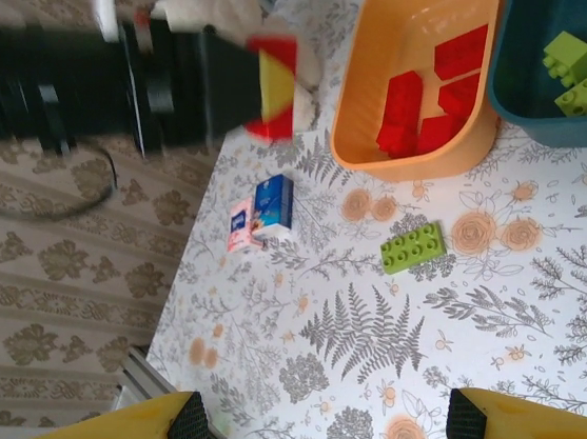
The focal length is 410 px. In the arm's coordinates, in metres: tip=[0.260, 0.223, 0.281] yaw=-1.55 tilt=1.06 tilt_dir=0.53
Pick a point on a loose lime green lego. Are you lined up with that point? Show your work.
Loose lime green lego: at (413, 246)
Going straight down, the gripper lands at: (586, 422)
Error right in the image ~ -0.104 m
Error up in the image ~ 0.160 m
Image right, in the arm's axes = (cos(yaw), sin(yaw)) = (cos(-1.55), sin(-1.55)) = (0.021, -1.000)
Image up, in the arm's axes = (-sin(yaw), cos(yaw)) = (1.000, 0.021)
Move = error right * image right + error up * image up = -0.104 * (0.021, -1.000) + 0.160 * (1.000, 0.021) = (0.158, 0.107) m
Goal = tip + move = (0.260, 0.223) + (0.158, 0.107) = (0.418, 0.330) m
Length of the move = sqrt(0.158**2 + 0.107**2) = 0.191 m
Lined up (within 0.02 m)? 0.191 >= 0.02, so no
